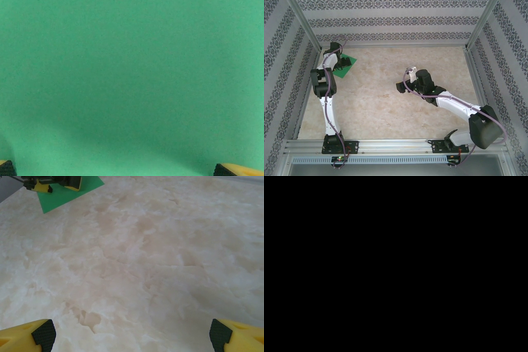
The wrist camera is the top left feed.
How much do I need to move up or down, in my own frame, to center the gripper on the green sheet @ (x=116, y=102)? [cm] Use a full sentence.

From the hand camera's perspective, the green sheet @ (x=116, y=102) is offset from the gripper centerline by 2.9 cm up.

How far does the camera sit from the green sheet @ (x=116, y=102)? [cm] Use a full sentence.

In this image, the depth of the green sheet @ (x=116, y=102) is roughly 9.4 cm.

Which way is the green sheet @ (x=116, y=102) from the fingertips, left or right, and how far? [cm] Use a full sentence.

The left-right offset of the green sheet @ (x=116, y=102) with respect to the end effector is 0.1 cm to the right.

